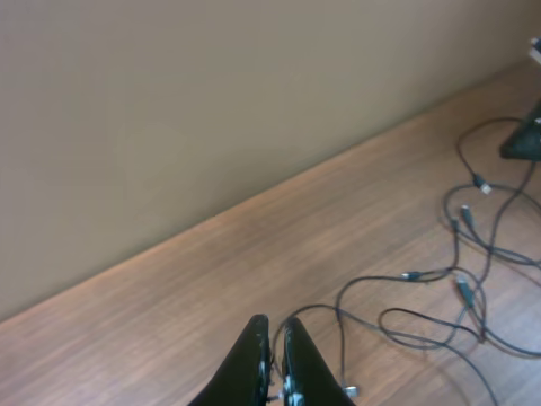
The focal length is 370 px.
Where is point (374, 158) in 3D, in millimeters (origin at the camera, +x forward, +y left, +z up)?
(717, -206, 88)

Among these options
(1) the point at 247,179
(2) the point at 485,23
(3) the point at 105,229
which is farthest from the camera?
(2) the point at 485,23

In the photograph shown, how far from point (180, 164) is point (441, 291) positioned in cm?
43.1

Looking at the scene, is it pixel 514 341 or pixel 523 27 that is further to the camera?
pixel 523 27

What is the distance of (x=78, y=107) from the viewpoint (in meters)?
0.427

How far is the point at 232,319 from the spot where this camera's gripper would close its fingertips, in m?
0.458

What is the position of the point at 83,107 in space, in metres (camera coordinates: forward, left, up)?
(0.430, 0.218, 0.111)

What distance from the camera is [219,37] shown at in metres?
0.462

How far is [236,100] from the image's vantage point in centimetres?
53.8

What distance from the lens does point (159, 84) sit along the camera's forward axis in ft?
1.508

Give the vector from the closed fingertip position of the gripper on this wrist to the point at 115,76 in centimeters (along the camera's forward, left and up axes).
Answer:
(33.0, 18.1, 18.1)

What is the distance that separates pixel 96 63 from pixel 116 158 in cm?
13.1

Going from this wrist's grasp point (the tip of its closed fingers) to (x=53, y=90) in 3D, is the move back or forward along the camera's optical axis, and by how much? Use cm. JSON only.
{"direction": "forward", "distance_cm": 30.6}

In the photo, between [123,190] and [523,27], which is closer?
[123,190]

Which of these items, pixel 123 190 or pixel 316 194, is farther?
pixel 316 194

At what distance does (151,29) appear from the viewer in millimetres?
414

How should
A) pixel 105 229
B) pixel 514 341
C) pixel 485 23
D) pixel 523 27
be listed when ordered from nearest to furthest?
pixel 514 341 → pixel 105 229 → pixel 485 23 → pixel 523 27

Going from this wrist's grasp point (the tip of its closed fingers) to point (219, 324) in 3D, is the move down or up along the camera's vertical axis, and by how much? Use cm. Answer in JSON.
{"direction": "down", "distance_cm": 14.0}

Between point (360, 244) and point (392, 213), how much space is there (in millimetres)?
88

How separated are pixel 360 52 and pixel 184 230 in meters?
0.426

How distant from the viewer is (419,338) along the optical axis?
487mm

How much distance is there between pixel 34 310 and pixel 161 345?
0.220 metres

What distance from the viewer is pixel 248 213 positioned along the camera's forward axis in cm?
65.3

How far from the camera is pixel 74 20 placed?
37.0cm

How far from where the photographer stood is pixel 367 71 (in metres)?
0.642

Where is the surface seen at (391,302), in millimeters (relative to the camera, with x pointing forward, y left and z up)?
(523, -175, -144)

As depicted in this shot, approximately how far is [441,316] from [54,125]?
0.554m
